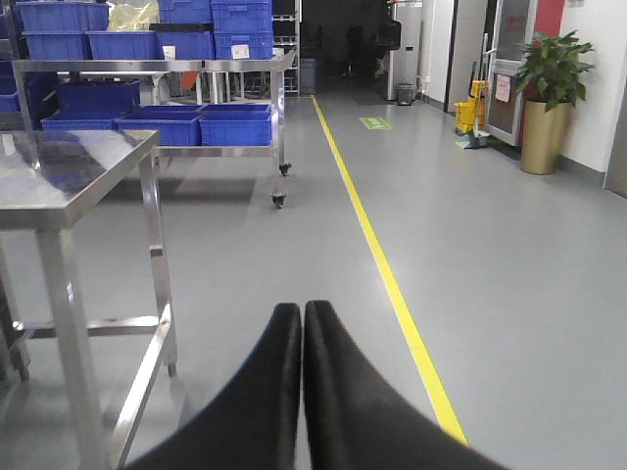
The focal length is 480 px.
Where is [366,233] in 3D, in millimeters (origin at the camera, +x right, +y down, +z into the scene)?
(340, 106, 2579)

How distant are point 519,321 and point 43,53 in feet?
9.036

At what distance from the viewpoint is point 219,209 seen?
9.631ft

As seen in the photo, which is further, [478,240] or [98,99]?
[98,99]

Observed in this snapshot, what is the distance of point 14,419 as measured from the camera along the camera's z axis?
135.0 cm

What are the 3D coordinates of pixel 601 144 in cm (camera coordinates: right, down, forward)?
(197.2, -46.1, 322.8)

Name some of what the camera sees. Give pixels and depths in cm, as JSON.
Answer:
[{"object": "steel desk", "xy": [70, 187], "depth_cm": 84.3}]

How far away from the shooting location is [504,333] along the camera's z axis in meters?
1.739

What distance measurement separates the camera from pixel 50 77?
3123 mm

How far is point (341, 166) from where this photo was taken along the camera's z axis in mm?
3830

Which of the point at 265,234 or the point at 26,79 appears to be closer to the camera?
the point at 265,234

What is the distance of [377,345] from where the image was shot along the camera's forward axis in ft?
5.469

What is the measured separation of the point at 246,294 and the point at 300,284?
0.778 ft

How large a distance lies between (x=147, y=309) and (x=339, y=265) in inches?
33.73

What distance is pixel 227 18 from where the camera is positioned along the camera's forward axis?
2718mm

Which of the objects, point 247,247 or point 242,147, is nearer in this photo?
point 247,247

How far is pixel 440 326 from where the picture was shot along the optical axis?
1779 mm

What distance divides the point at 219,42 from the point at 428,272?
5.648 feet
